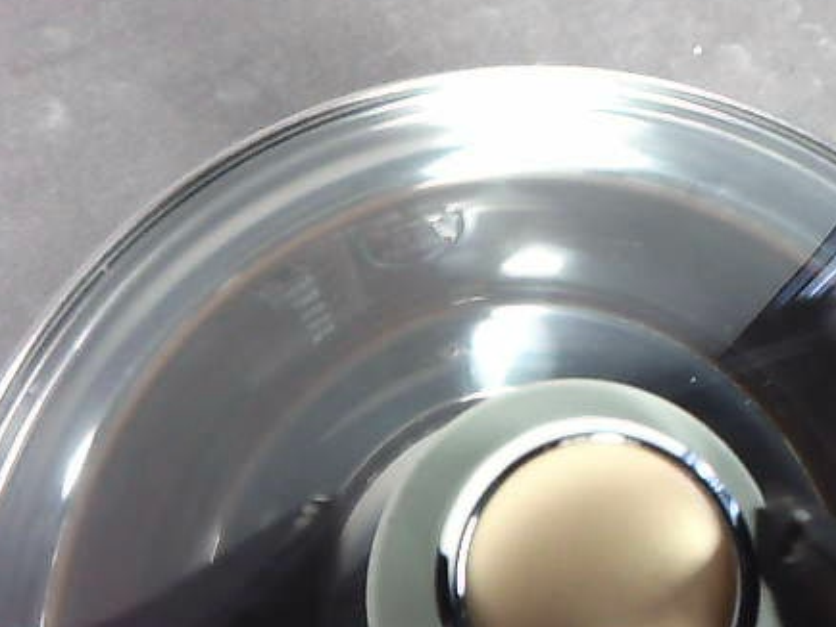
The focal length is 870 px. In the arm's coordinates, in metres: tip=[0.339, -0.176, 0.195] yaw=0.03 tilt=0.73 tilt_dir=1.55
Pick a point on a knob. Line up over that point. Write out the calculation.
Knob: pixel (587, 589)
Going straight down, the gripper lands at: (550, 517)
Offset right in the image ≈ 0.005 m
Offset up in the image ≈ -0.012 m
Image right, in the arm's axes = (cos(yaw), sin(yaw)) = (cos(0.03), sin(0.03)) = (1.000, 0.030)
Image up, in the arm's axes = (-sin(yaw), cos(yaw)) = (-0.030, 1.000)
Move = offset right · image right + offset up · image up = 0.005 · (1.000, 0.030) + (-0.012) · (-0.030, 1.000) = (0.005, -0.012) m
Target = tip + move = (0.339, -0.176) + (0.005, -0.012) = (0.344, -0.188) m
Length of the move = √(0.005² + (-0.012)²) = 0.013 m
Lined up before the move (within 0.02 m)? 0.013 < 0.02, so yes
